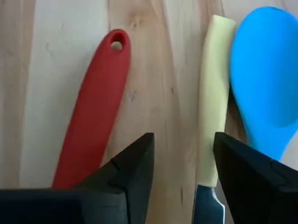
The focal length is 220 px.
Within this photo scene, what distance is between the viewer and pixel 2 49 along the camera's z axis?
0.466 ft

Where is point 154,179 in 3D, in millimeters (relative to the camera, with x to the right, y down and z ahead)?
(3, 36, 121)

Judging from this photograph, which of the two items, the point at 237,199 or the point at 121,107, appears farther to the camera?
the point at 121,107

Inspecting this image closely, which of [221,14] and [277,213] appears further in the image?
[221,14]

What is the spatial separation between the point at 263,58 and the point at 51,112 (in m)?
0.133

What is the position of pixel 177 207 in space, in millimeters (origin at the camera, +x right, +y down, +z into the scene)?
(15, 51, 117)

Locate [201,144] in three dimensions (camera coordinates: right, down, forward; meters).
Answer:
(0.028, 0.018, 0.116)

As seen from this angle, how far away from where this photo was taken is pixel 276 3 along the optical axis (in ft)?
0.560

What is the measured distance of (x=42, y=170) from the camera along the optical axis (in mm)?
121

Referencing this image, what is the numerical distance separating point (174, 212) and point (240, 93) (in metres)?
0.076

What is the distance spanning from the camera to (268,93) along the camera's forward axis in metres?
0.126

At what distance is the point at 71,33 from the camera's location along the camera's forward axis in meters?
0.148

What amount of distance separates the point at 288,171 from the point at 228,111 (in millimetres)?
73

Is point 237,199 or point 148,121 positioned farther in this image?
point 148,121

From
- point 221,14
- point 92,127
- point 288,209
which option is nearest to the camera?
point 288,209

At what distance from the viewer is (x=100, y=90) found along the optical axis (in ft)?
0.400

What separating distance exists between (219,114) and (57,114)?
3.65 inches

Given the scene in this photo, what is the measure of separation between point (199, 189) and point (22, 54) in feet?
0.431

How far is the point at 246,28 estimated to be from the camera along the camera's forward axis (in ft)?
0.451

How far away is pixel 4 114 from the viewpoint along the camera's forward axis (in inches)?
5.12

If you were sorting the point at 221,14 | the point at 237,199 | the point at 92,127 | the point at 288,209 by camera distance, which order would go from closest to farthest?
the point at 288,209 → the point at 237,199 → the point at 92,127 → the point at 221,14

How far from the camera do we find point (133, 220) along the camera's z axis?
0.066 metres

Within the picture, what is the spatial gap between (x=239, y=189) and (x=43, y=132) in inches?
4.14
